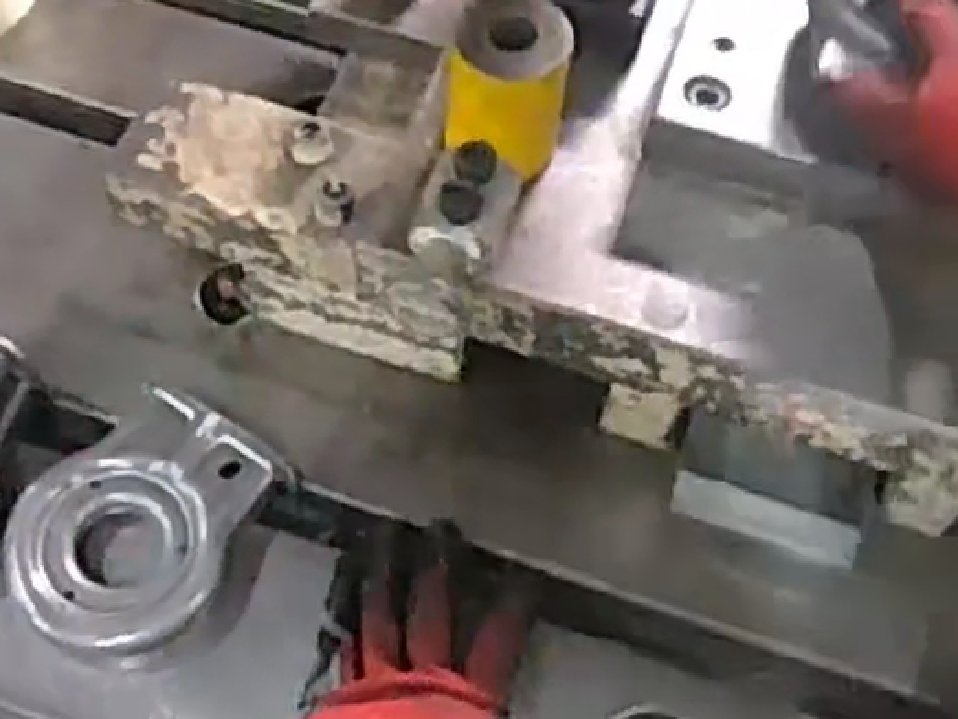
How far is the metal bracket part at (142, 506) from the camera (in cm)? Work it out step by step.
Edges: (199, 401), (58, 647)
Actual span: about 13.0 cm
Apparent span = sqrt((199 - 58)^2 + (647 - 401)^2) = 284 px
Focal length: about 1300 px
Distance = focal length * actual span / apparent span = 1300 * 13.0 / 284 = 59.5 cm
